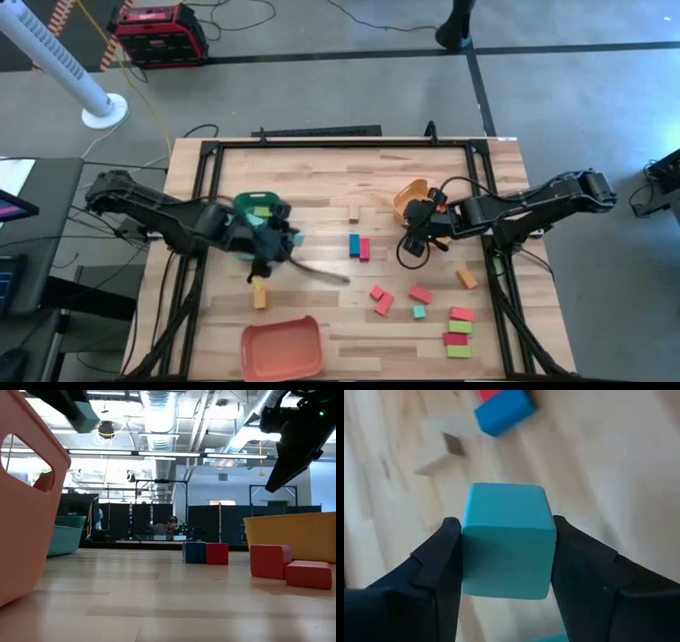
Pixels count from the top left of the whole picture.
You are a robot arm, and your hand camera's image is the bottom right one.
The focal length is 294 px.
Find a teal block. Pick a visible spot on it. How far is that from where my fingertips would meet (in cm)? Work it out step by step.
Where the fingertips would meet: pixel (502, 533), depth ≈ 11.0 cm
Teal block: pixel (507, 541), depth ≈ 9.0 cm
Forward = object depth − fingertip depth = 9.0 − 11.0 = -2.0 cm
Right of the fingertips ≈ 0.0 cm
Down from the fingertips ≈ -0.1 cm
Straight-line distance = √(forward² + right² + down²) = √((-2.0)² + 0.0² + (-0.1)²) = 2.0 cm
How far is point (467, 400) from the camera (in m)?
0.377
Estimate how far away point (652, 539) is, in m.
0.255
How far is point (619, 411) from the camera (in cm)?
27.9
